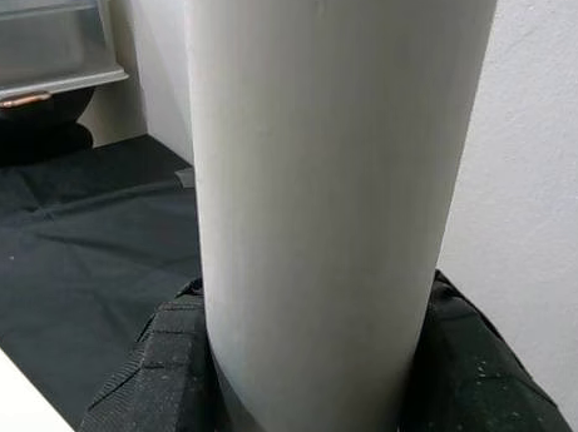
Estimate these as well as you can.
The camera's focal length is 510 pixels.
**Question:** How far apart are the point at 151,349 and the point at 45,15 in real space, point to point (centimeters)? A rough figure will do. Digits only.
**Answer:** 73

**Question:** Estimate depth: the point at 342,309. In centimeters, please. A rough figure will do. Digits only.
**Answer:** 6

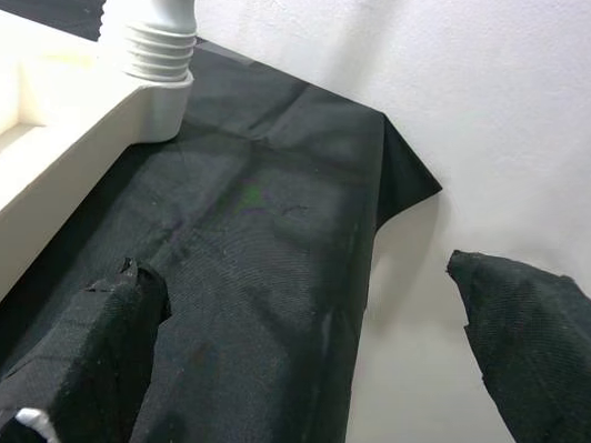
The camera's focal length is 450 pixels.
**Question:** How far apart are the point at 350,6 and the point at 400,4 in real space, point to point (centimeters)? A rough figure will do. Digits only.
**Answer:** 5

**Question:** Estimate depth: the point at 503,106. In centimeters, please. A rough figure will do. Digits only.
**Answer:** 49

